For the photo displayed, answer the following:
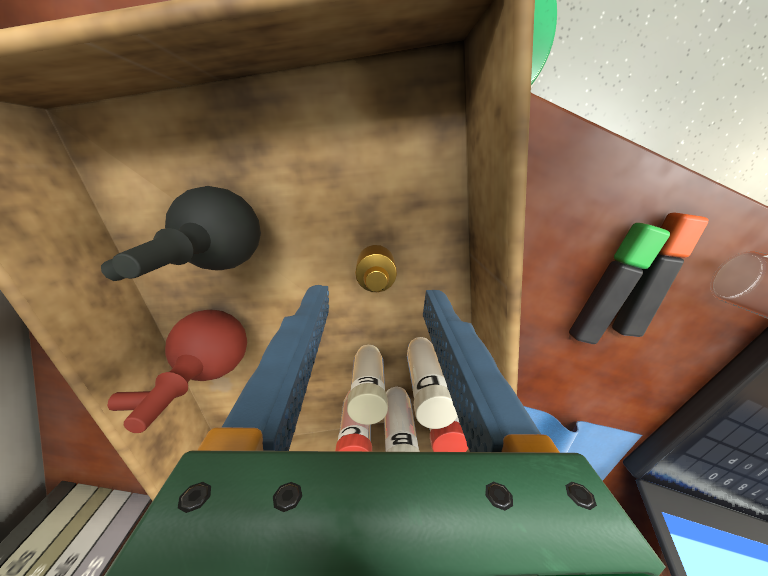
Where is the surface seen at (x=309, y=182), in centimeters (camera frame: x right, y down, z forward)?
(-5.6, -7.9, 21.9)

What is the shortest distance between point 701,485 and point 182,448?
589mm

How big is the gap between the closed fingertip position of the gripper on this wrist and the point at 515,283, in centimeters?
8.4

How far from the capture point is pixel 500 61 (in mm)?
146

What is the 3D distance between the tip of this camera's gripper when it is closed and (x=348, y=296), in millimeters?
93

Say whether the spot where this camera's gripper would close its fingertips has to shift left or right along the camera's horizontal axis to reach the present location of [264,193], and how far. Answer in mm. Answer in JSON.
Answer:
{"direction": "left", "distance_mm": 87}

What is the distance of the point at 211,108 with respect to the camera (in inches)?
7.83

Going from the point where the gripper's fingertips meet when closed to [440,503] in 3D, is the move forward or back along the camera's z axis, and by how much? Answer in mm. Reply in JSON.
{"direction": "back", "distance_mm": 118}

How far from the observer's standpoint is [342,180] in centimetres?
22.0

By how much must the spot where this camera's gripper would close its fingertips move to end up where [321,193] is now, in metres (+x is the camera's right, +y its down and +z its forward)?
(-0.044, -0.080, 0.055)

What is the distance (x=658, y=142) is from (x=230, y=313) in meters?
1.430

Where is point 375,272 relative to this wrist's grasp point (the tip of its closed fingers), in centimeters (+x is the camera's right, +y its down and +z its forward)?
(-0.2, -1.8, 3.6)

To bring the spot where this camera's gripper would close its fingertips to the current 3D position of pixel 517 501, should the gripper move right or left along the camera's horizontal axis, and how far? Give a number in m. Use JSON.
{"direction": "right", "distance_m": 0.028}

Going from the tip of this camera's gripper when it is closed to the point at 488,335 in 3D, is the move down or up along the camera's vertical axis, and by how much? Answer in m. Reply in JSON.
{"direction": "down", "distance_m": 0.030}

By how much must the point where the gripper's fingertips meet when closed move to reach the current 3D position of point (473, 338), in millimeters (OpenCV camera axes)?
(41, 13, -49)

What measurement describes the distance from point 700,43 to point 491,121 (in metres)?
1.362

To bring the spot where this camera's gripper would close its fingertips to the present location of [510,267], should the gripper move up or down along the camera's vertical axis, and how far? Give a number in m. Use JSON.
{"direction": "up", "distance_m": 0.020}

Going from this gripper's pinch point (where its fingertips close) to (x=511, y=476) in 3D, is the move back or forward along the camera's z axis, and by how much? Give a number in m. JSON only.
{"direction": "back", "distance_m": 0.113}

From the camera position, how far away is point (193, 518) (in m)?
0.046

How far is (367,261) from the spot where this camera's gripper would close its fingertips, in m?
0.056
